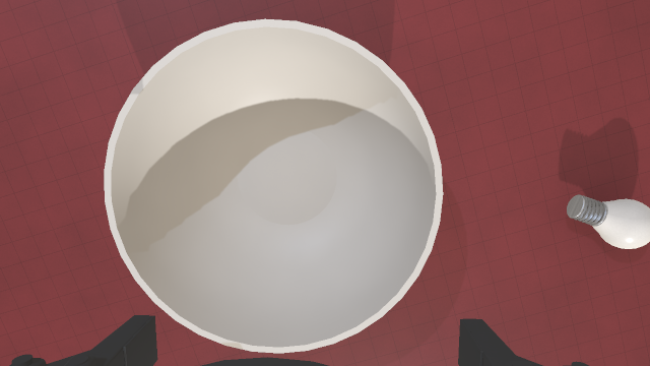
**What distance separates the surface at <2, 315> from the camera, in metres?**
Roughly 0.256 metres.

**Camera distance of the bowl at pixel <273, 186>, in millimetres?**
The depth is 237 millimetres.

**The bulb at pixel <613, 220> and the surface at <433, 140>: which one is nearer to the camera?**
The surface at <433, 140> is closer.

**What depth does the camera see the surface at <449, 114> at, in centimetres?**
It's 23.3 centimetres away.

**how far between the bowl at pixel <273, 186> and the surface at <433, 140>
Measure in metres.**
About 0.101 metres, straight-line.

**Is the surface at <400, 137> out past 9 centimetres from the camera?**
Yes.

